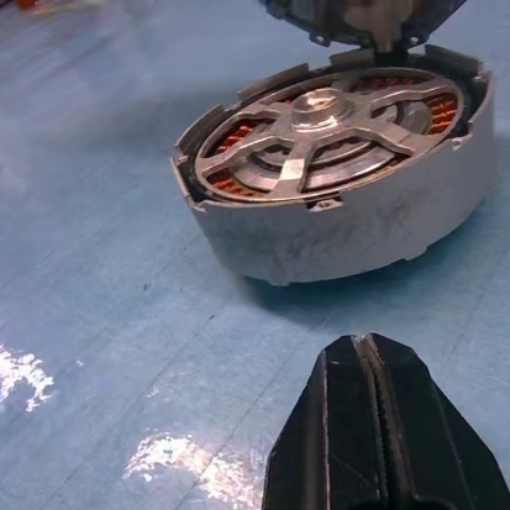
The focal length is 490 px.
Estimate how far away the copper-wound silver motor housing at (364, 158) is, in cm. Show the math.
Physical size ~ 8.2 cm
Opposite edges: (192, 208), (493, 122)
Apparent size = sqrt((493 - 192)**2 + (208 - 122)**2) = 313 px
Distance from the camera = focal length * physical size / apparent size = 490 * 8.2 / 313 = 12.8 cm
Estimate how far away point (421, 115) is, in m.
0.14
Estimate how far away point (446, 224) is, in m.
0.12
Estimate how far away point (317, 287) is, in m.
0.14
